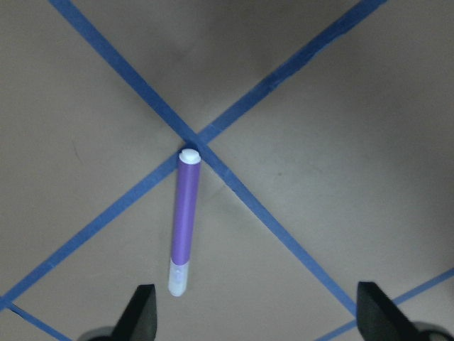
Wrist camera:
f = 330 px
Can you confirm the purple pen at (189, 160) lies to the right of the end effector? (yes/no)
No.
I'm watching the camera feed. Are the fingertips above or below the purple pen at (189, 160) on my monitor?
The fingertips appear below the purple pen at (189, 160) in the photo.
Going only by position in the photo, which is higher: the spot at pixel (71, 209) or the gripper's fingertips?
In the photo, the spot at pixel (71, 209) appears higher than the gripper's fingertips.
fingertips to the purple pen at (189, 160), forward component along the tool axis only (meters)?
Estimated 0.073 meters.
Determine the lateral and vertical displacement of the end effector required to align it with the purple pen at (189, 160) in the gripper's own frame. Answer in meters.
It's 0.040 meters left and 0.058 meters up.
